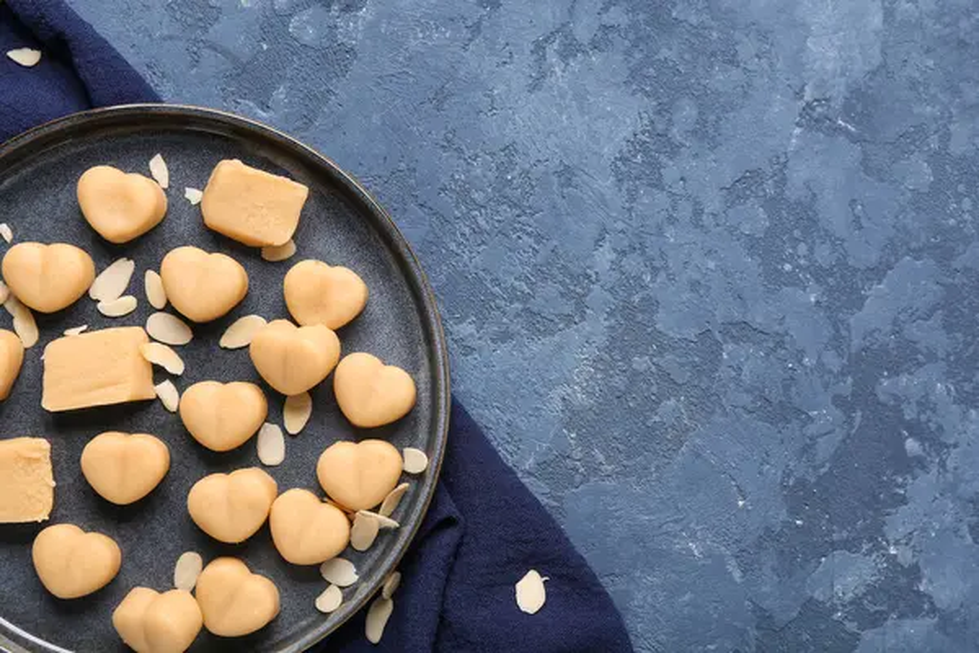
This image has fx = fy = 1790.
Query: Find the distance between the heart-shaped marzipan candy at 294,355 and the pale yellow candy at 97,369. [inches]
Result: About 2.9 in.
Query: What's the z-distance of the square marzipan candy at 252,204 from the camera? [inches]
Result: About 25.9 in.
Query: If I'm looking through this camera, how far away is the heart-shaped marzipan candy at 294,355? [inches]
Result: About 25.6 in.
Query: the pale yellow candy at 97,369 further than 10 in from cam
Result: Yes.
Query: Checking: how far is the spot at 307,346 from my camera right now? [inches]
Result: About 25.6 in.
